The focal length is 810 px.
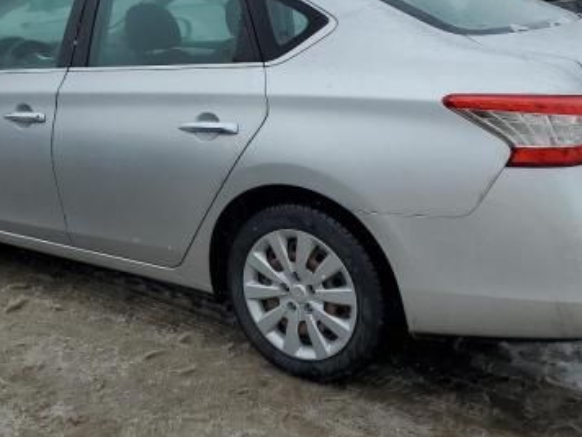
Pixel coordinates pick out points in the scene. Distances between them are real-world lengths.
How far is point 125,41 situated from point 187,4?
331 mm

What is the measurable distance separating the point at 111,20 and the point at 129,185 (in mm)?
722

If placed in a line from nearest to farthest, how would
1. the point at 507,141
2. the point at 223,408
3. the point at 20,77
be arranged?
the point at 507,141
the point at 223,408
the point at 20,77

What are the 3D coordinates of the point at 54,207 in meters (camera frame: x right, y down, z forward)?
(-1.04, -0.05, 3.49)

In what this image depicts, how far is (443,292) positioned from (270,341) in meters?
0.75

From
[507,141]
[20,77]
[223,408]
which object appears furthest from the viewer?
[20,77]

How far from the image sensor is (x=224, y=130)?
2873 millimetres

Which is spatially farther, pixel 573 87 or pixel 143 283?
pixel 143 283

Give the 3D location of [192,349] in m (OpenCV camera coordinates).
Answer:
(-0.41, 0.54, 3.33)

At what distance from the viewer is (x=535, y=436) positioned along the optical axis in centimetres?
273

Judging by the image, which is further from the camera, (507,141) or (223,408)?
(223,408)

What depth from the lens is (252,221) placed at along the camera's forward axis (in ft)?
9.64

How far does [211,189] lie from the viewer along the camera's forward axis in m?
2.96

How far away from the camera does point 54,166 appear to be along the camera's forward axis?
3.40 metres

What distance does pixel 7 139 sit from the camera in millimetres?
3555

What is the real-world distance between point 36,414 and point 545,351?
1.95m

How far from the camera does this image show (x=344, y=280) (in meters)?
2.82

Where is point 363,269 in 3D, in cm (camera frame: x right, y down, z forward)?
(24, 17, 272)

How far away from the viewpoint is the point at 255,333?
10.1ft

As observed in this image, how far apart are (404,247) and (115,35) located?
1.55 meters

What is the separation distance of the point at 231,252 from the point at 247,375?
0.48 meters

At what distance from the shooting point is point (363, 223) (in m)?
2.66

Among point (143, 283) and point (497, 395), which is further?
point (143, 283)
